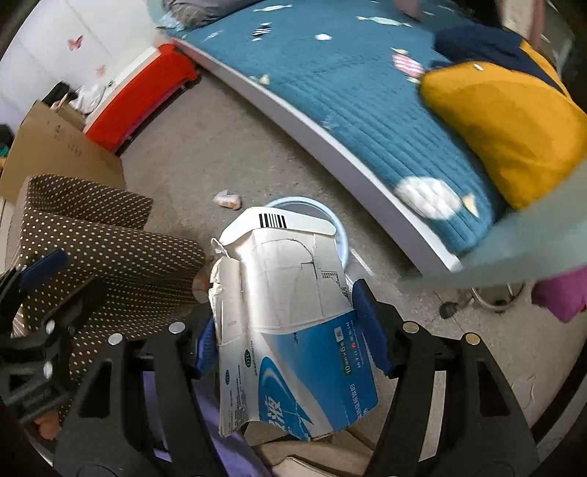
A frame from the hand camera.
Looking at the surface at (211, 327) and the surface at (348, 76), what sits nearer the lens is the surface at (211, 327).
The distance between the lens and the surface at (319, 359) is 0.082 m.
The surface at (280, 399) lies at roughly 0.067 m from the camera.
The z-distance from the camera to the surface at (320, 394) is 0.073 m.
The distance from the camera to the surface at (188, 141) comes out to 1.013 m.
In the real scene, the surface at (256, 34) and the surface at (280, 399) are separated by 0.853 m, point to point.
